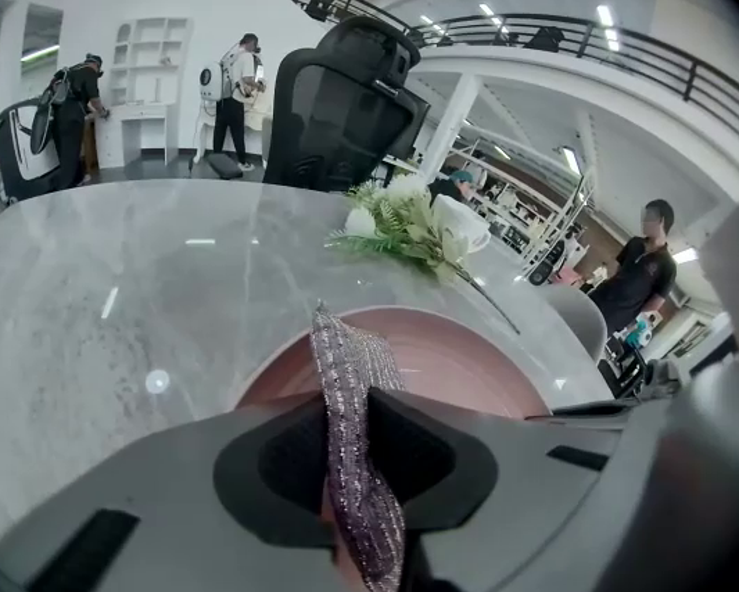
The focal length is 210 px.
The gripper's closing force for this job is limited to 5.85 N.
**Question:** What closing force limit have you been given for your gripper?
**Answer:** My gripper's closing force is limited to 5.85 N.

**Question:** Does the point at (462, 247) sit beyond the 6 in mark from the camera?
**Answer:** Yes

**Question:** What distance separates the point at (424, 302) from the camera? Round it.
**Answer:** Somewhere near 10 in.

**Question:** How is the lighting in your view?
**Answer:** Bright, with ceiling lights reflecting off the table.

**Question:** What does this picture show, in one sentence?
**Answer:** A gripper has a sparkly strip of fabric between its jaws over a pink dish on a shiny grey table, with artificial-looking white flowers, a black chair and people in the background.

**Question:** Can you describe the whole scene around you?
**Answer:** A glittery purple-grey piece of fabric is between my gripper's jaws, above a pink round dish on a glossy marble-look table. A bunch of white flowers with green leaves lies on the table near a black mesh-backed office chair. Several people are in the large white room behind, and a railing runs along an upper level.

